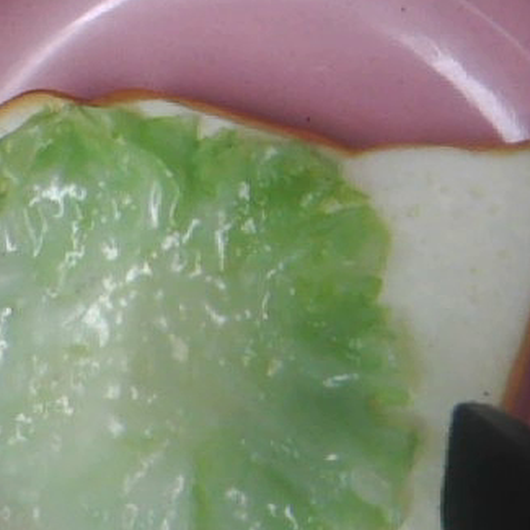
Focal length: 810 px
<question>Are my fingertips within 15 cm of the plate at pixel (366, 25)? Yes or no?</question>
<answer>yes</answer>
